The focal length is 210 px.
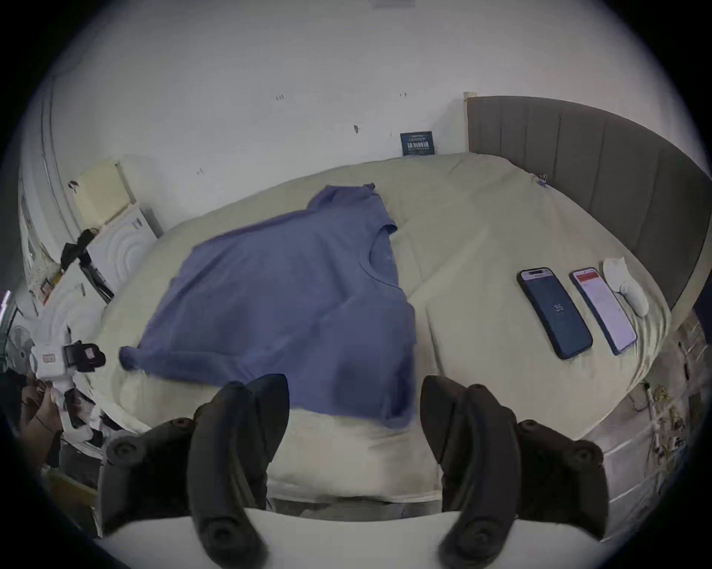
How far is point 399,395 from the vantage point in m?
0.187

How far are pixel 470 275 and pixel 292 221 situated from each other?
0.415 m

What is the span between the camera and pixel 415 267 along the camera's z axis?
317 millimetres

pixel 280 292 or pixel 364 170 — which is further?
pixel 364 170

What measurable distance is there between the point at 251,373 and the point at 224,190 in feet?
4.208

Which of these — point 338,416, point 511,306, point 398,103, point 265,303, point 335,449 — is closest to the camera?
point 335,449

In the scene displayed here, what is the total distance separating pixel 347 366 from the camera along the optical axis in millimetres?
216

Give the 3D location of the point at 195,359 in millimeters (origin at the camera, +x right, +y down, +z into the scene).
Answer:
(-237, 111, 240)

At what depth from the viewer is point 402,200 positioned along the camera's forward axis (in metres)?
0.488

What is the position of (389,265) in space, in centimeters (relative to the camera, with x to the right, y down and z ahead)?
(5.2, -3.1, 32.6)

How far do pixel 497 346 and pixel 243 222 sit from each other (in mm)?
768

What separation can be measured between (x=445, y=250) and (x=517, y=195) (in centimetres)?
31.5

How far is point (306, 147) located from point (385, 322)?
1.083m

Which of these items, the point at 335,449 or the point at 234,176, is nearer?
the point at 335,449

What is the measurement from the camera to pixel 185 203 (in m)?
1.078

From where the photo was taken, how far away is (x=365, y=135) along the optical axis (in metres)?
0.915

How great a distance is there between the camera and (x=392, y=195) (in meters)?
0.527

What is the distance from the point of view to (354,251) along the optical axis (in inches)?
14.21

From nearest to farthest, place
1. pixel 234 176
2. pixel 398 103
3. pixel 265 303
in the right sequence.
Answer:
pixel 265 303 → pixel 398 103 → pixel 234 176

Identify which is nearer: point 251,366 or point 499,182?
point 251,366

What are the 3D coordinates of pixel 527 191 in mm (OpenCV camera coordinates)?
(448, -246, 396)

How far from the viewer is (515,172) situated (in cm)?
48.0

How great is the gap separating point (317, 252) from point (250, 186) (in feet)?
3.381
